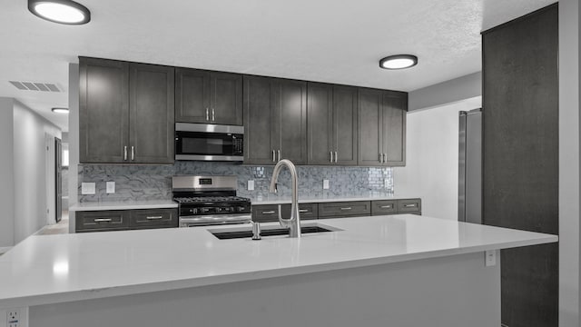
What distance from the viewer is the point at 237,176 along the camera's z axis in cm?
473

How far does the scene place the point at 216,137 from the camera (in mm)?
4227

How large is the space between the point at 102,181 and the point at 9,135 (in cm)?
300

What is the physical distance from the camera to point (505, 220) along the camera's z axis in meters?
2.83

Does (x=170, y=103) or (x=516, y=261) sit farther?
(x=170, y=103)

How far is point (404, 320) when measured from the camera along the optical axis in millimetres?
1833

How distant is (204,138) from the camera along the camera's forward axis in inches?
164

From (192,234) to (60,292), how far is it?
93cm

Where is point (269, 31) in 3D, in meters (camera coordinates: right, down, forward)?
(-0.17, -1.04, 3.04)

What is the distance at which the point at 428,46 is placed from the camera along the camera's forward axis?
3410 mm

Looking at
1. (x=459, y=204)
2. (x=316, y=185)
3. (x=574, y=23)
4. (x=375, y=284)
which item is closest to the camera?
(x=375, y=284)

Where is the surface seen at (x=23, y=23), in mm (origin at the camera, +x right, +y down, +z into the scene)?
(-1967, -1032, 2830)

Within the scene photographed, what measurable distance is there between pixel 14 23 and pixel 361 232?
289 centimetres

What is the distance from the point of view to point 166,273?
4.25 ft

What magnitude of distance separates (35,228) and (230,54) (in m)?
6.17

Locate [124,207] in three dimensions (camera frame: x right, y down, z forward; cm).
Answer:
(-156, 41, 362)

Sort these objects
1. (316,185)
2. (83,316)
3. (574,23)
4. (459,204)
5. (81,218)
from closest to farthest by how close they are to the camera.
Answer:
(83,316) < (574,23) < (81,218) < (459,204) < (316,185)

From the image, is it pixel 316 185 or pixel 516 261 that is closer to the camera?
pixel 516 261

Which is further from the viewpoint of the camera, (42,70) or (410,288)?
(42,70)

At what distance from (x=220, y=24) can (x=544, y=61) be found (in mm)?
2271

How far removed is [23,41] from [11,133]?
136 inches

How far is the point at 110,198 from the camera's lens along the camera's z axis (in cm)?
418

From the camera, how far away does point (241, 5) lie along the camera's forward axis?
2566 millimetres
